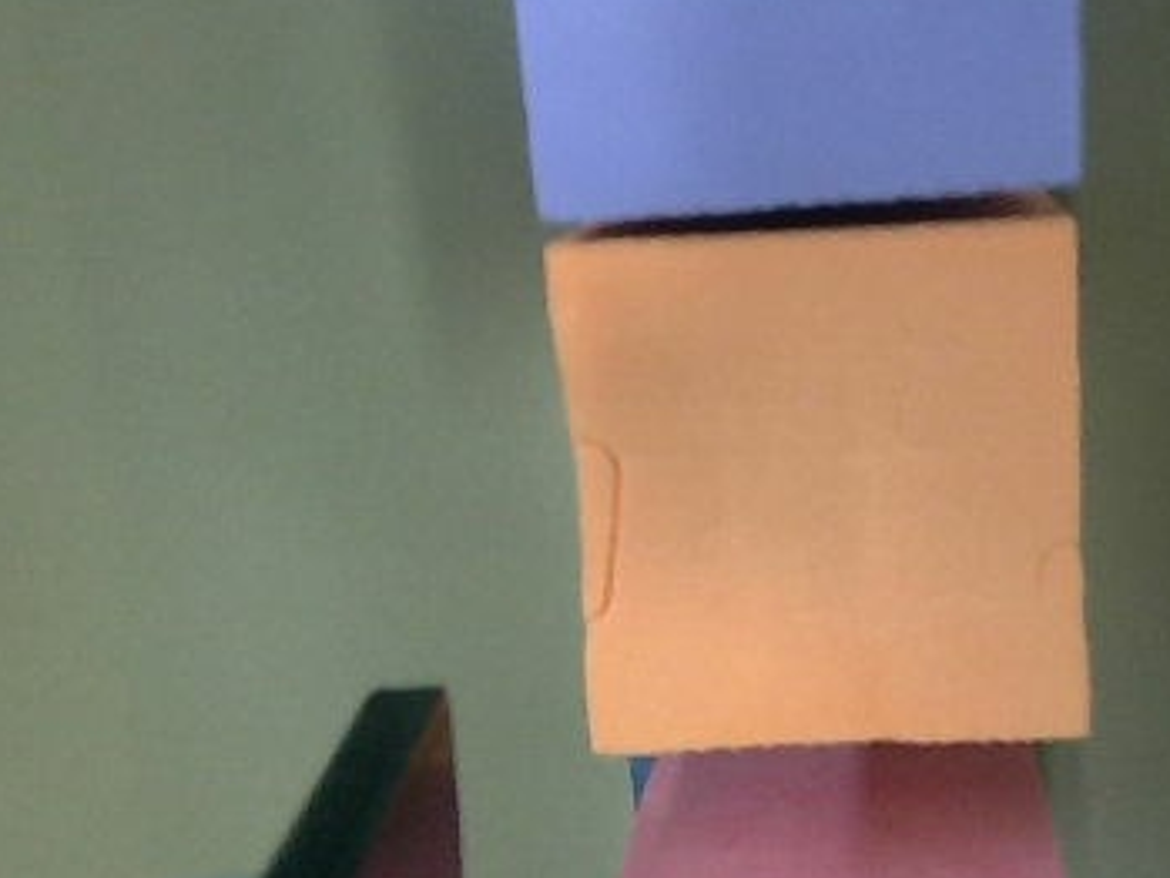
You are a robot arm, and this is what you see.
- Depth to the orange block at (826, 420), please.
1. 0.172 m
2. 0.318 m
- 1. 0.172 m
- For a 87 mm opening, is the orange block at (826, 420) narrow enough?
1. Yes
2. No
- 1. Yes
